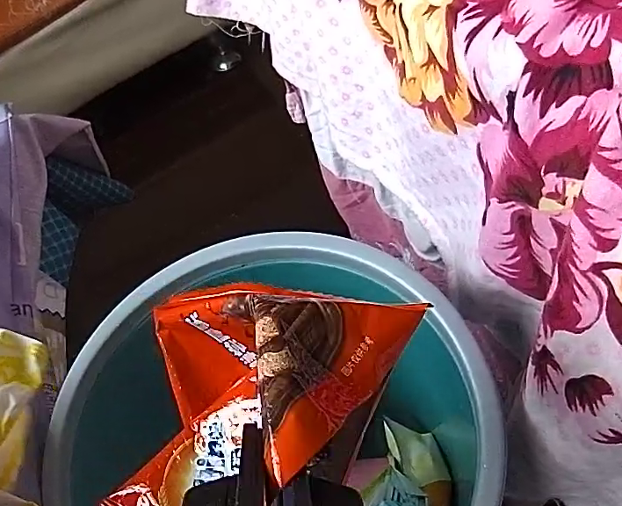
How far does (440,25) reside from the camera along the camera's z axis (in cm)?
20.5

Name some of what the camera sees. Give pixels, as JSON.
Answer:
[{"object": "orange Ovaltine wrapper", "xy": [243, 356]}]

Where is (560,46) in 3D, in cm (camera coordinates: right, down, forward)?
(8.5, -7.1, 16.0)

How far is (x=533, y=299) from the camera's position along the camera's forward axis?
24.5cm

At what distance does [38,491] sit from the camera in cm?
23.7

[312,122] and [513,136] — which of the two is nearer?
[513,136]

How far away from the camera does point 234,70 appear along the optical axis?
1170 millimetres

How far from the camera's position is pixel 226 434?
12.1 cm

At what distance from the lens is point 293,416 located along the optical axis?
0.102 m

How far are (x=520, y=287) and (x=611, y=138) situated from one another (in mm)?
110

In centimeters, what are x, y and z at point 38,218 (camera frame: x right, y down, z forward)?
(-22.2, -3.2, 40.2)

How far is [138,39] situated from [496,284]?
3.020 feet

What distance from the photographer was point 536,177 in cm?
18.9

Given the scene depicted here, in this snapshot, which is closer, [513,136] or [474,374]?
[513,136]

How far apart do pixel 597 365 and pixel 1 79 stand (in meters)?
1.036

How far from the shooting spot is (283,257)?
0.959ft

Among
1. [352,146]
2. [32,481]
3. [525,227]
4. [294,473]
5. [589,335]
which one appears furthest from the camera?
[352,146]

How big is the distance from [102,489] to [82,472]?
2.0 centimetres
